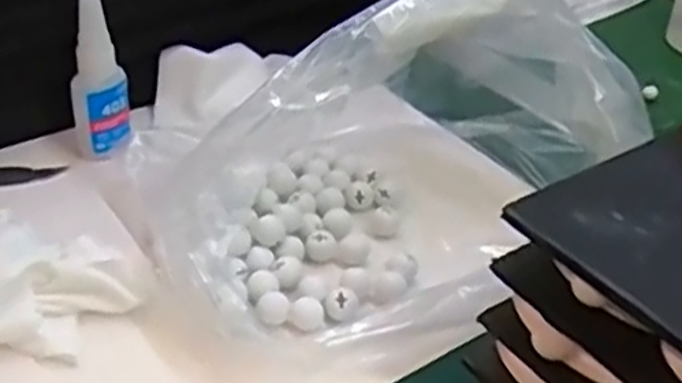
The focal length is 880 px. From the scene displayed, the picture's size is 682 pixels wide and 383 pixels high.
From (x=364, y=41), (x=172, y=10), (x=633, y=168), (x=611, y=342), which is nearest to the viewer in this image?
(x=611, y=342)

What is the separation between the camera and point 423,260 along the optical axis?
0.482m

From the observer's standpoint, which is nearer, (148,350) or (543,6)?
(148,350)

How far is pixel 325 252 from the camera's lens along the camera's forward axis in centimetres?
47.4

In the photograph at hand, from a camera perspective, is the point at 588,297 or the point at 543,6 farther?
the point at 543,6

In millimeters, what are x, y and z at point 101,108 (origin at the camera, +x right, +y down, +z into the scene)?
(-141, -49, 515)

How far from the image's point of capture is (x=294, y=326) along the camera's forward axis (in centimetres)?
43.1

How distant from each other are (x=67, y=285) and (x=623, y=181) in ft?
0.853

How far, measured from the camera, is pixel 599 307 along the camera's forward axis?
1.095ft

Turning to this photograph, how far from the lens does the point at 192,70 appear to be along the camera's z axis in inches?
22.83

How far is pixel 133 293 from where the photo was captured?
0.429 meters

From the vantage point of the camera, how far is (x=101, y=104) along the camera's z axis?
51.4 centimetres

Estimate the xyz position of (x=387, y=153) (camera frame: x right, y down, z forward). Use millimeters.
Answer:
(29, -23, 552)

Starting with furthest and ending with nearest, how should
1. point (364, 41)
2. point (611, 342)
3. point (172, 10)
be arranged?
point (172, 10) → point (364, 41) → point (611, 342)

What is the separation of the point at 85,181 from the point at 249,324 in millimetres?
165

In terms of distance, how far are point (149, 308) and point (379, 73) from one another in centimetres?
16.4

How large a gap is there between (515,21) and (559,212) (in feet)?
0.510

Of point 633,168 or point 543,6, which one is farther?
point 543,6

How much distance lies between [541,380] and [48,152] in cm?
34.1

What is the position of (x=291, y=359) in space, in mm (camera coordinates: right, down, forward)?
(-22, 75, 397)

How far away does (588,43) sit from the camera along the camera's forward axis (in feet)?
1.500

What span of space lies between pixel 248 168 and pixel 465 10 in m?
0.157

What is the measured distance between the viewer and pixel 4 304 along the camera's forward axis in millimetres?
405
